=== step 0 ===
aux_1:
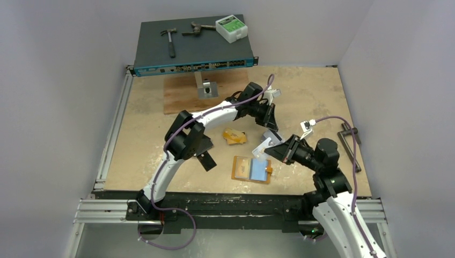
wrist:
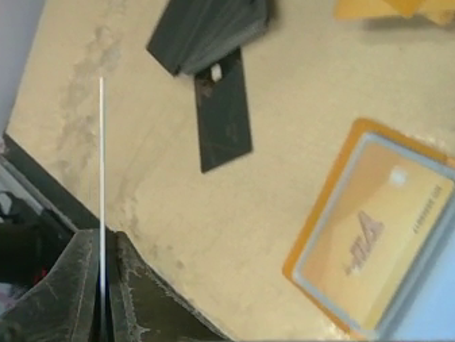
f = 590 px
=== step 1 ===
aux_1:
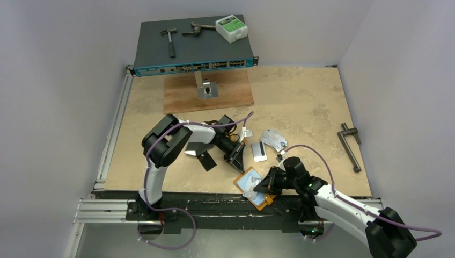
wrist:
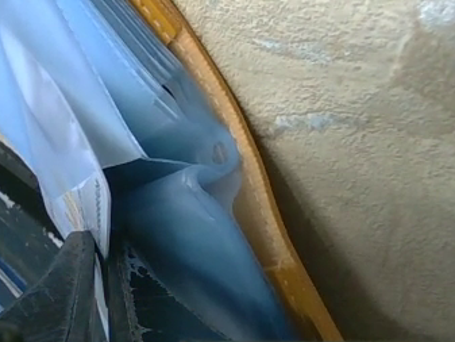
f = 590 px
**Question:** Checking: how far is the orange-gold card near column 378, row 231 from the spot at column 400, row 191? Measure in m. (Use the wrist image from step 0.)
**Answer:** 0.023

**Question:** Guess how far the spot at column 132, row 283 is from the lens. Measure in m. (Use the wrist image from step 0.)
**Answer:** 0.100

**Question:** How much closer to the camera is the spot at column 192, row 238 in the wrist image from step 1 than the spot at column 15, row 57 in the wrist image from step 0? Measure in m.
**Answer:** 0.701

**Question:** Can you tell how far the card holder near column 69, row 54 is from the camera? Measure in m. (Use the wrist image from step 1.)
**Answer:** 0.108

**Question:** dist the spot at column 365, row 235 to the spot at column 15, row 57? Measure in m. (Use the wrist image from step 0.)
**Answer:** 0.647

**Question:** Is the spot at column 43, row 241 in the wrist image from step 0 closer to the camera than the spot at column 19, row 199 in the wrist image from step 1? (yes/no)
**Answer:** no

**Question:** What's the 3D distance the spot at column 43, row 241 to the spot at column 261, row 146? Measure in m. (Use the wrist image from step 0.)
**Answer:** 0.294

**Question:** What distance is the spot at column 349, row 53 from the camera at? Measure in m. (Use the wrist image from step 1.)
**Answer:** 0.083

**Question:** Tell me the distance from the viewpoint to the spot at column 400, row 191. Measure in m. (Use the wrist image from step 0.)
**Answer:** 0.315

